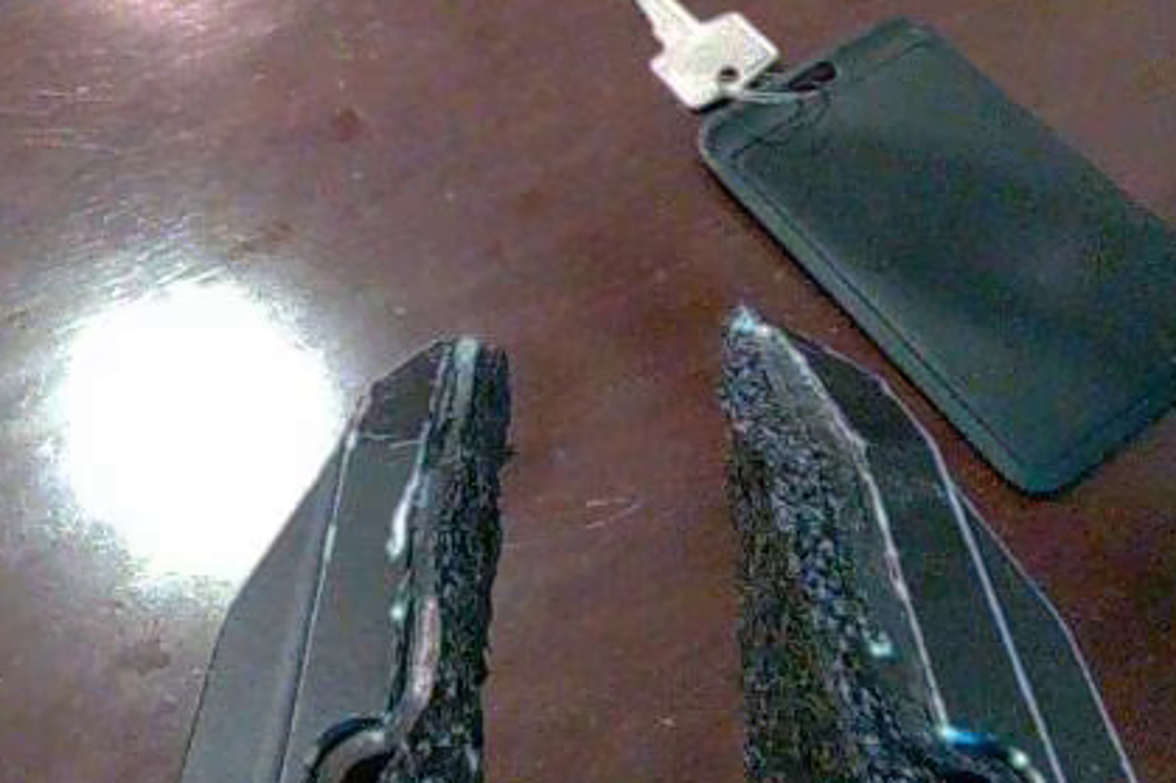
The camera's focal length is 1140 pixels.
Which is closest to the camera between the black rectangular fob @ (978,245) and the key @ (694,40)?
black rectangular fob
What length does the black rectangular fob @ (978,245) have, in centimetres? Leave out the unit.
10.4
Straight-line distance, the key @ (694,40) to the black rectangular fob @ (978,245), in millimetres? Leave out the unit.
81
